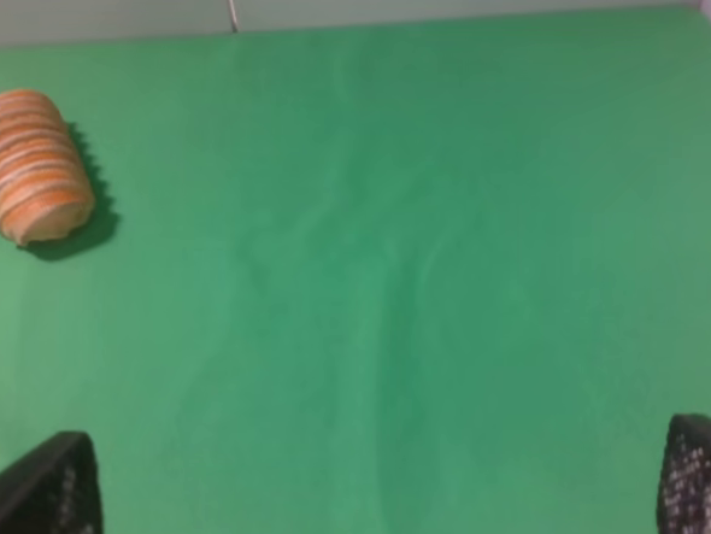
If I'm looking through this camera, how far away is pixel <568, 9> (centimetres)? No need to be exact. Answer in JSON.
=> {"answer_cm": 69}
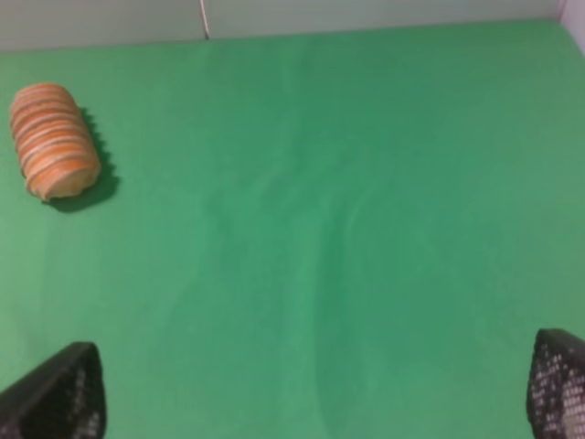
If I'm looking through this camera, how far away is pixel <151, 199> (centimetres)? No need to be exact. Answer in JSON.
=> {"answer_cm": 49}
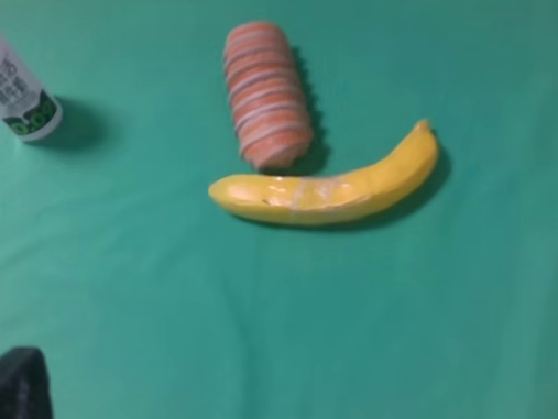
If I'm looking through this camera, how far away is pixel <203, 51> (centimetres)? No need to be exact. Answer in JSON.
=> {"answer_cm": 64}
